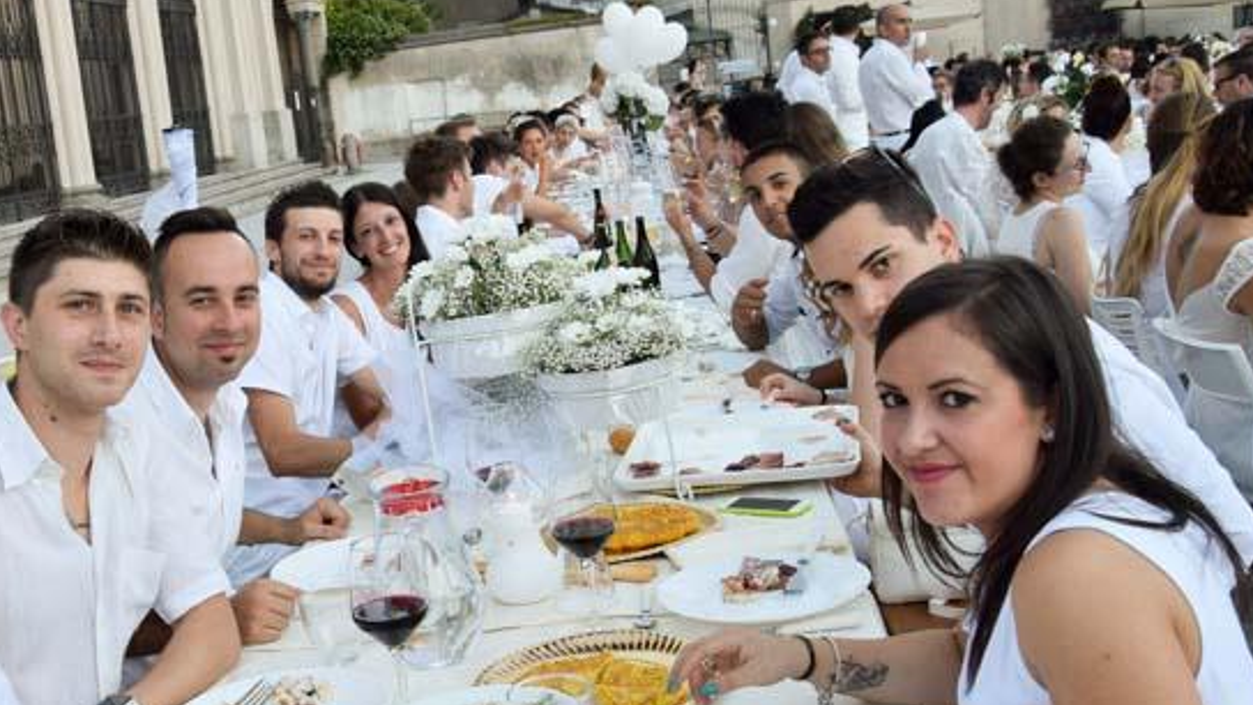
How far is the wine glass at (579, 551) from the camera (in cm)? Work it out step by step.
Endpoints: (571, 504), (605, 608)
True size ≈ 18.9 cm
Size in the image = √((605 − 571)² + (608 − 504)²) = 109 px
Focal length ≈ 1360 px
Depth = focal length × true size ÷ size in the image = 1360 × 18.9 ÷ 109 = 235.8 cm
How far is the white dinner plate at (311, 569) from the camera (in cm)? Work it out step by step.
Endpoints: (269, 574), (352, 563)
True size ≈ 17.8 cm
Size in the image = √((352 − 269)² + (574 − 563)²) = 84 px
Depth = focal length × true size ÷ size in the image = 1360 × 17.8 ÷ 84 = 288.2 cm
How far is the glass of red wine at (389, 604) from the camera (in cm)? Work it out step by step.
Endpoints: (395, 531), (395, 696)
True size ≈ 24.7 cm
Size in the image = 696 − 531 = 165 px
Depth = focal length × true size ÷ size in the image = 1360 × 24.7 ÷ 165 = 203.6 cm
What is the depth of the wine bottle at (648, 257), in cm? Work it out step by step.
Endpoints: (634, 217), (658, 288)
True size ≈ 31.8 cm
Size in the image = √((658 − 634)² + (288 − 217)²) = 75 px
Depth = focal length × true size ÷ size in the image = 1360 × 31.8 ÷ 75 = 576.6 cm
